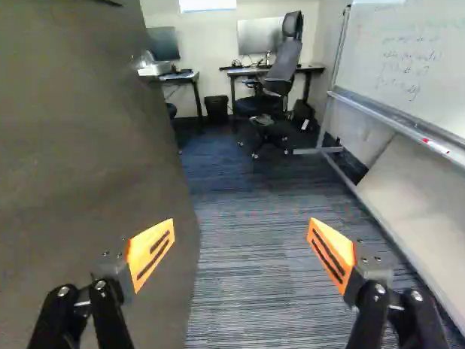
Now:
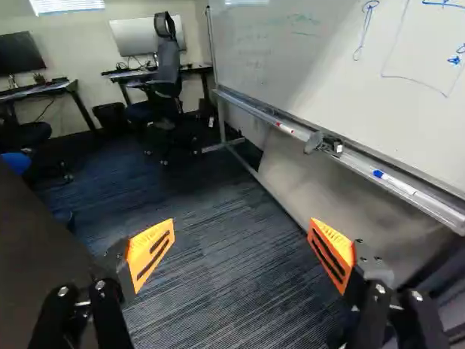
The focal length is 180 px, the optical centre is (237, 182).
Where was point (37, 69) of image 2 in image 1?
[174, 59]
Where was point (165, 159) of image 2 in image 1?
[256, 153]
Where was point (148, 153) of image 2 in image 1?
[241, 144]
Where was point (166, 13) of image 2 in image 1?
[299, 12]
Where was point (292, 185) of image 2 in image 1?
[407, 213]
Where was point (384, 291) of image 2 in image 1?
on the gripper
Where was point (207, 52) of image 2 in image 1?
[318, 53]
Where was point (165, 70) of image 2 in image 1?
[280, 68]
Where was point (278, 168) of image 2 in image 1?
[389, 189]
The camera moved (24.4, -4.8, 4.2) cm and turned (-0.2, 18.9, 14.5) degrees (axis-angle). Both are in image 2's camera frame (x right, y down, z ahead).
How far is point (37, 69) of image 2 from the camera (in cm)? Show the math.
In image 1: (174, 59)
Lens distortion: too large to triangulate
Estimated depth ~ 192.3 cm
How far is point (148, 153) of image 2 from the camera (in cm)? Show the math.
In image 1: (241, 144)
Lens distortion: small
Corrected for the turn = (241, 144) rotated by (0.2, -18.9, -14.5) degrees = (170, 149)
Disparity in x = 170 - 148 = 22 px
Pixels from centre = 170 - 237 = -67 px
Depth = (focal length * move right - pixels from centre * move ahead) / disparity = (180 * 24.4 - (-67) * 4.2) / 22 = (4392 - (-281.4)) / 22 = 4673.4 / 22 = 212.4 cm
